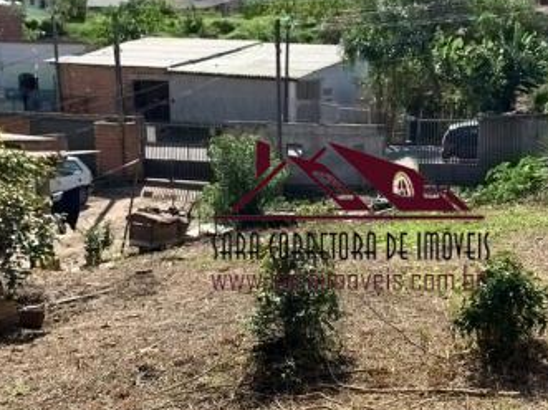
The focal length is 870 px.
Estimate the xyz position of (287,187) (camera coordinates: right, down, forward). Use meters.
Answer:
(0.31, -0.38, 19.12)

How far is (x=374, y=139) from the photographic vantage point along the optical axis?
20.4 meters

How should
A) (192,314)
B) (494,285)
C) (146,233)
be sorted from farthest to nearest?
(146,233), (192,314), (494,285)

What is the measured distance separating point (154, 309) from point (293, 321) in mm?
2763

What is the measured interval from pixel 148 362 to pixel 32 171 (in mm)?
4084

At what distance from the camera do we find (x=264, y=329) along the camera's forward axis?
550cm

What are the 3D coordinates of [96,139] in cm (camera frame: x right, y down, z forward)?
(-447, -166, 2267)

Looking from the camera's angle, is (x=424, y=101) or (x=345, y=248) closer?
(x=345, y=248)

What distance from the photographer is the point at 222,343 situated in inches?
249

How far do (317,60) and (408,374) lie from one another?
23.3m

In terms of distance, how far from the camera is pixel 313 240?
6.09 metres

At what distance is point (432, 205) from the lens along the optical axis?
13627 millimetres

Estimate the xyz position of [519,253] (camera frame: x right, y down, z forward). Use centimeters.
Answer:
(250, 50, 870)

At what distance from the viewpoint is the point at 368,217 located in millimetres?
12504

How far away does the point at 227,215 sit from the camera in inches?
554

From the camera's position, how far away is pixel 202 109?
2801 centimetres

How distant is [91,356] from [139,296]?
6.73 feet

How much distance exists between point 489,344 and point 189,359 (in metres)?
2.06

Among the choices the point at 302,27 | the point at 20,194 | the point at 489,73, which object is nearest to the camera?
the point at 20,194

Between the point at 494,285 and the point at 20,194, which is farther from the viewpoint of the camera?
the point at 20,194

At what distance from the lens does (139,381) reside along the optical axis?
5766 mm

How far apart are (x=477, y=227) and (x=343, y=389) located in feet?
20.8

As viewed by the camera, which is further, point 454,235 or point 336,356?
point 454,235
